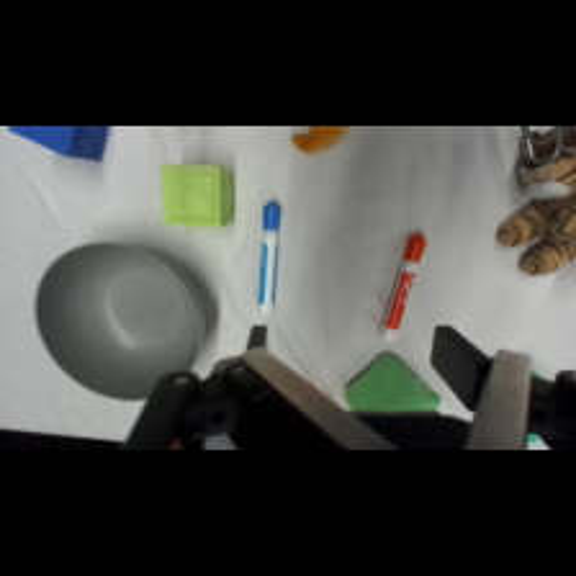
Looking at this photo, what's the depth of the grey bowl located at (119, 317) (mm)? Return JSON.
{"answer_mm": 376}
Looking at this photo, what's the depth of the blue pen located at (268, 255) (mm)? Return JSON.
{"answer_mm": 333}
Looking at this photo, what's the depth of the blue block located at (63, 140) (mm)? Return JSON.
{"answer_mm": 283}
Looking at this photo, what's the depth of the striped plush toy located at (549, 207) (mm)? Return JSON.
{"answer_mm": 294}
Looking at this photo, what's the depth of the green cube located at (199, 196) (mm)? Return JSON.
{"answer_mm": 287}
